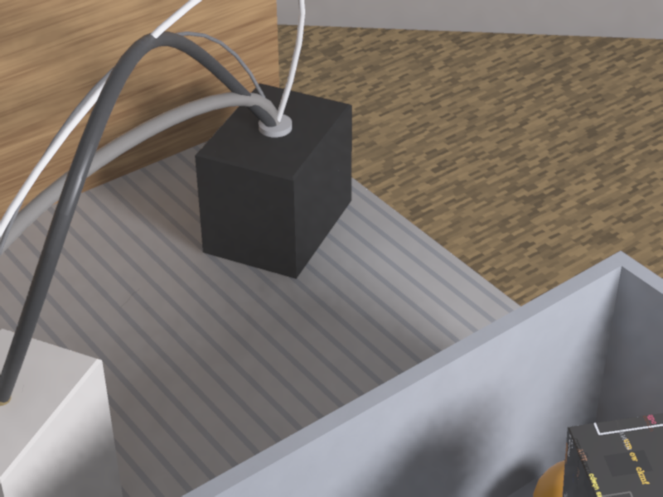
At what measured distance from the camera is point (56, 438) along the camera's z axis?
83.1 cm

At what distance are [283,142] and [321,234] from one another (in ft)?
0.327

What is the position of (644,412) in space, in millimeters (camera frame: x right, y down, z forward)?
(213, 111, 932)

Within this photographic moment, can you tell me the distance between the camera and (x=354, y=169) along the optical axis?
9.332 ft

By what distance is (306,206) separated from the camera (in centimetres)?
111.8

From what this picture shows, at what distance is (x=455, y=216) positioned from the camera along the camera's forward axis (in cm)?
271.8

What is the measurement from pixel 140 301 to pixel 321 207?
0.171m

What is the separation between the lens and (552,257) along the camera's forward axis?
2.619 metres

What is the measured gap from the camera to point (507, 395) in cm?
88.4

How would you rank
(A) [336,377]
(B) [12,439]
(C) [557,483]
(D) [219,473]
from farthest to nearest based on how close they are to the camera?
1. (A) [336,377]
2. (D) [219,473]
3. (C) [557,483]
4. (B) [12,439]

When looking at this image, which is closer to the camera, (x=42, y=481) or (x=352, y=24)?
(x=42, y=481)

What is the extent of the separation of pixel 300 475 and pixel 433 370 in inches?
4.02

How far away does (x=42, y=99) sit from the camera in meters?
1.159

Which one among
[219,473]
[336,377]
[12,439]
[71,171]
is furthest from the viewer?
[336,377]

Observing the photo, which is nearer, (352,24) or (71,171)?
(71,171)

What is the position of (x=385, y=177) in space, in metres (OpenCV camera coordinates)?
(0.112, -0.146, 2.821)

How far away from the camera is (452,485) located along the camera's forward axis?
35.38 inches

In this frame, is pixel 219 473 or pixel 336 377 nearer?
pixel 219 473

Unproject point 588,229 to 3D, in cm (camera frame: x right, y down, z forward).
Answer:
(50.4, -3.7, 268.3)

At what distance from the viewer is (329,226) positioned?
1185 millimetres

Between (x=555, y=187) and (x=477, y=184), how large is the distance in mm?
158

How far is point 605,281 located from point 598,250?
1.778 metres

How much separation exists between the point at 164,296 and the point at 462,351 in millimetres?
370
